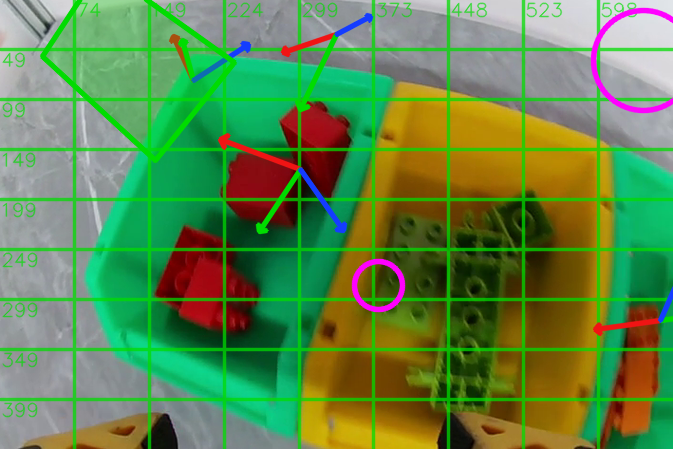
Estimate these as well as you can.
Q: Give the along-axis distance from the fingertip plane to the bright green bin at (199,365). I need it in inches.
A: 3.2
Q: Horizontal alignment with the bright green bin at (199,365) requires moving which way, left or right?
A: left
